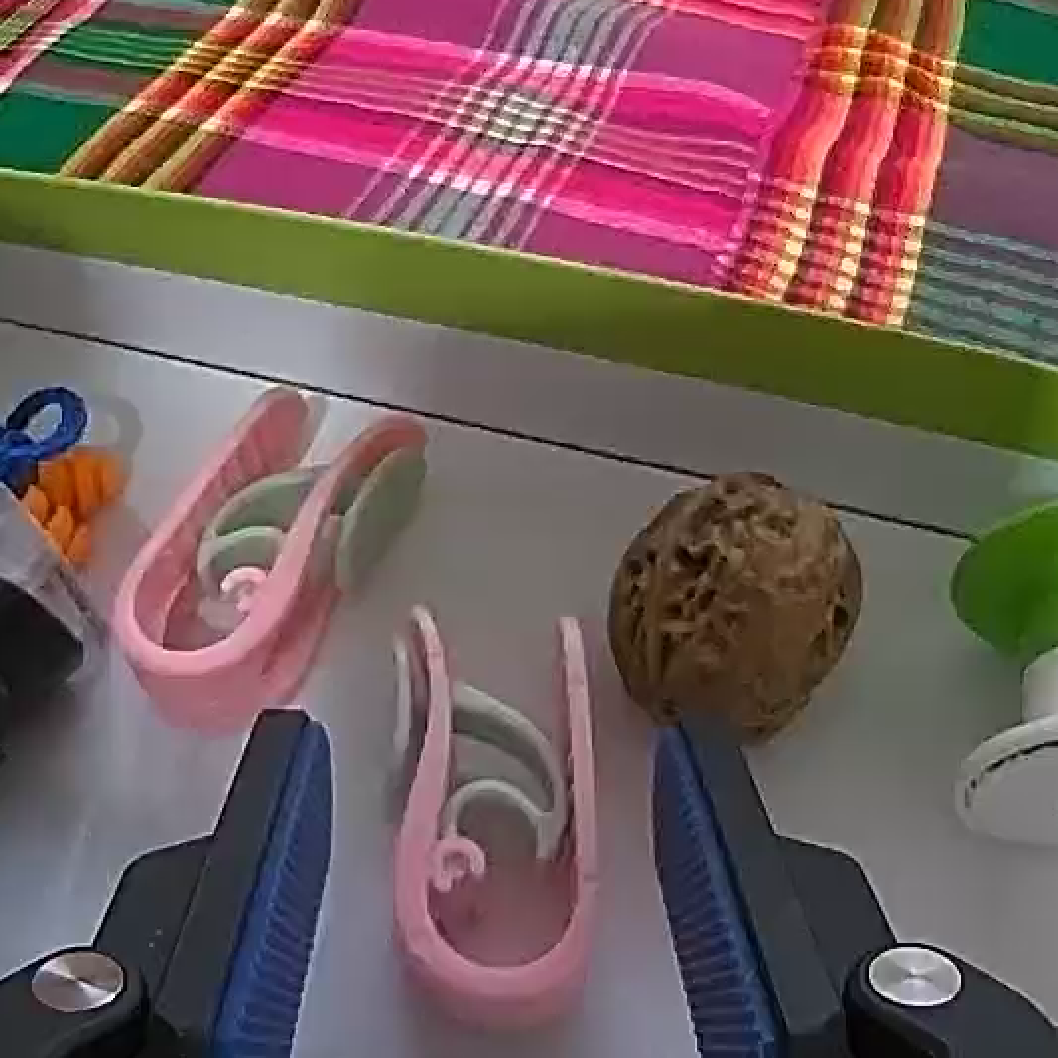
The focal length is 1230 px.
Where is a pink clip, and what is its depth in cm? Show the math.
Pixel: (493, 931)
Edge pixels: (402, 817), (596, 819)
Size in pixels = sqrt((596 - 402)^2 + (819 - 817)^2) = 194 px
Real size ≈ 2.0 cm
Depth = focal length * real size / size in pixels = 1230 * 2.0 / 194 = 12.7 cm
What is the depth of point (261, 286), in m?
0.171
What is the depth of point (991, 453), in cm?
14.8
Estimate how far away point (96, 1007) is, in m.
0.075
